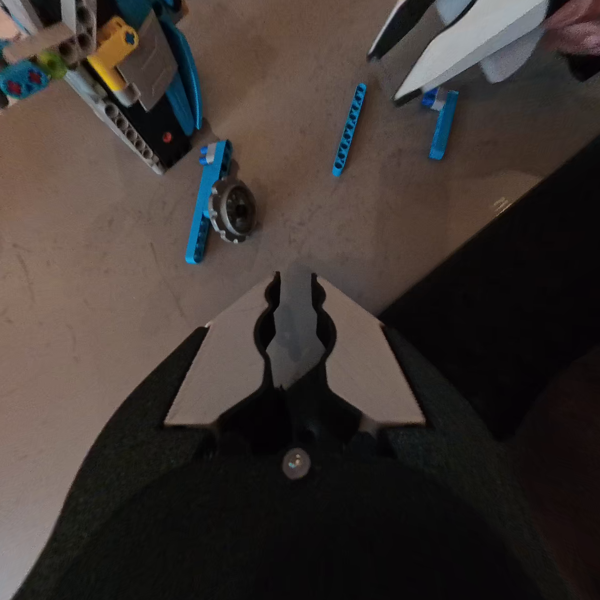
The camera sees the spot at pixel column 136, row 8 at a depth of 11.1 centimeters.
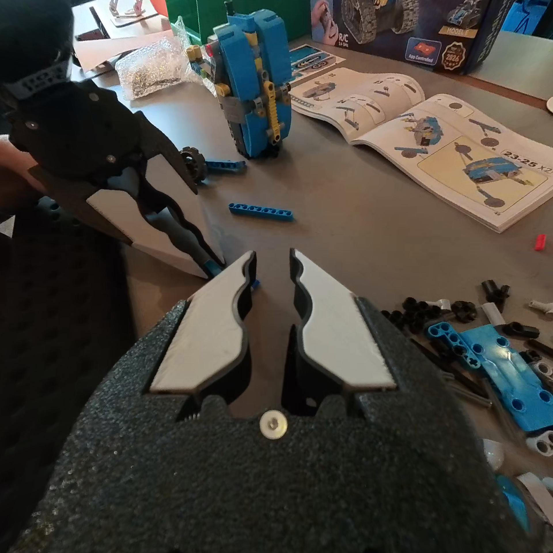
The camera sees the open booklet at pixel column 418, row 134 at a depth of 25.8 centimeters.
